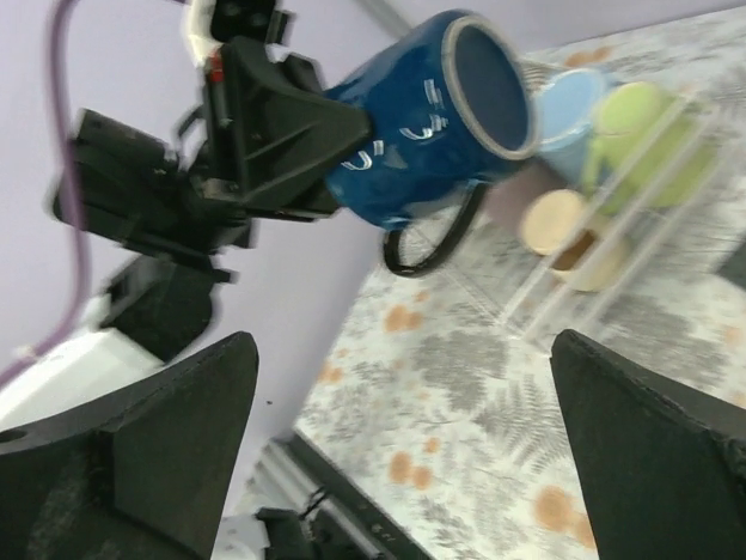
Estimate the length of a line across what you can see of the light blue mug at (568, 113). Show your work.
Physical size: about 10.2 cm
Edge pixels: (550, 164), (585, 68)
Size in the image = sqrt((585 - 550)^2 + (164 - 68)^2) = 102 px
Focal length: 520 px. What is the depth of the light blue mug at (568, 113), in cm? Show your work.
Distance = focal length * physical size / size in the image = 520 * 10.2 / 102 = 52.0 cm
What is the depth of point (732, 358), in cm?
43.7
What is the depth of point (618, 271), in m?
0.49
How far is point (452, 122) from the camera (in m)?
0.22
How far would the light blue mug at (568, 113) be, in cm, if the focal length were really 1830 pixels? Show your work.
Distance = focal length * physical size / size in the image = 1830 * 10.2 / 102 = 183.0 cm
